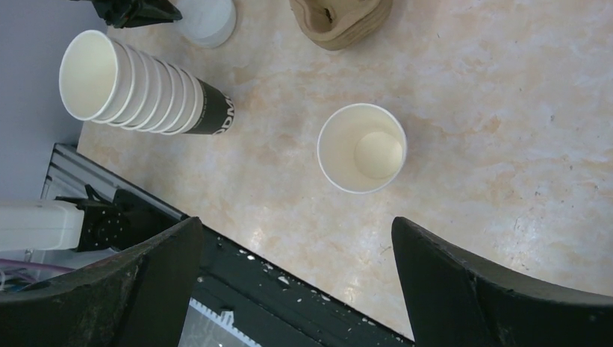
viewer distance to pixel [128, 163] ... 58.7 centimetres.
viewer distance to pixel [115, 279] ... 7.8 centimetres.
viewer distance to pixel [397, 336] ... 40.5 centimetres.
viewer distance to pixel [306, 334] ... 44.7 centimetres.
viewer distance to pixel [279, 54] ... 47.3 centimetres.
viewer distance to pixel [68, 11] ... 59.5 centimetres.
